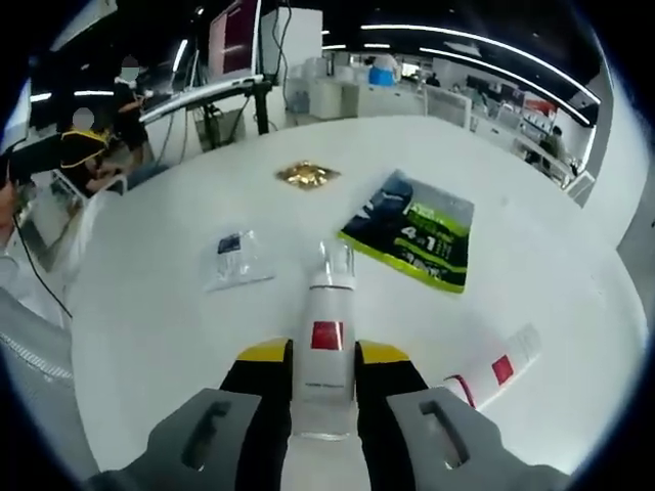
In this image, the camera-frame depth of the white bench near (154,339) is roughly 0.11m.
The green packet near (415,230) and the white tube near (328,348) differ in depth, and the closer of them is the white tube.
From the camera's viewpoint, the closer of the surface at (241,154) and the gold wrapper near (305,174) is the gold wrapper near (305,174).
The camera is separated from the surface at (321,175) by 0.27m.
